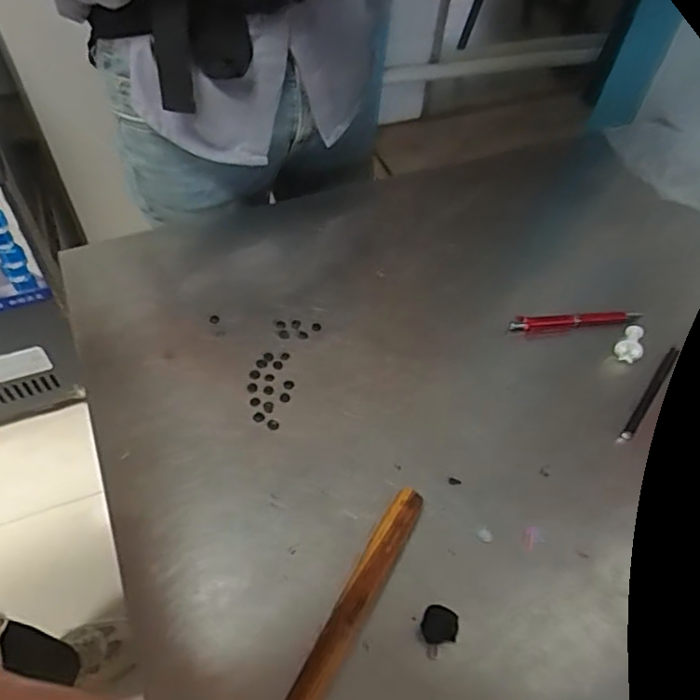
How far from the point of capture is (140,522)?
0.45m

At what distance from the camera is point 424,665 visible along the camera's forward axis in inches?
15.71

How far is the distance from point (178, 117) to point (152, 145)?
5.6 cm

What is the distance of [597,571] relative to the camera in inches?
17.10

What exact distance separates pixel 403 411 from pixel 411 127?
4.787 ft

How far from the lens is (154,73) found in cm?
51.9

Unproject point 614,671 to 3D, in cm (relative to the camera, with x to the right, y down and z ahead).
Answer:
(17.6, 21.3, 39.4)

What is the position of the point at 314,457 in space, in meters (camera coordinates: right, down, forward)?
(-0.028, 0.085, 0.472)

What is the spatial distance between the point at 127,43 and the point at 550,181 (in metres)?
0.42

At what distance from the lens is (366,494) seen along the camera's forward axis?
0.46 m

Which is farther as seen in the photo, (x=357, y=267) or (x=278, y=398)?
(x=357, y=267)

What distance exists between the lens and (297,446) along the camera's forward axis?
479mm

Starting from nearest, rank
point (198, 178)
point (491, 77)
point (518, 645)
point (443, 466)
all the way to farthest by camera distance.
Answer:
point (518, 645), point (443, 466), point (198, 178), point (491, 77)

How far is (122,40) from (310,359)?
321 millimetres

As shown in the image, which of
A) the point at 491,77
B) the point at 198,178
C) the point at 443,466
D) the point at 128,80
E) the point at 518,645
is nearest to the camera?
the point at 518,645

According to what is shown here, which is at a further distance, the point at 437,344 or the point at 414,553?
the point at 437,344

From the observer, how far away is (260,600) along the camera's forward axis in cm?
41.1

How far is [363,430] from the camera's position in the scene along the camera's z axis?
487 millimetres

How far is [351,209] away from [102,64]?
0.27 m

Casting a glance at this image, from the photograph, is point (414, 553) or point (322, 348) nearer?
point (414, 553)

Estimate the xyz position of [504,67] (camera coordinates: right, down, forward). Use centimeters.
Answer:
(41.1, -74.9, 157.6)

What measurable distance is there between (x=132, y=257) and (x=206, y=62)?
20.9 cm

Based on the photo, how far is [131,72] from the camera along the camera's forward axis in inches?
20.47
